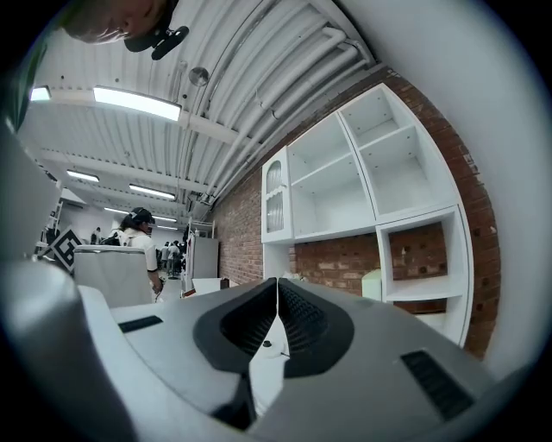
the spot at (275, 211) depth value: 33.9 inches
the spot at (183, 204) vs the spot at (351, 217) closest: the spot at (351, 217)
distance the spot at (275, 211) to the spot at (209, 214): 170.7 inches
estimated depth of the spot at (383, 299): 12.9 inches
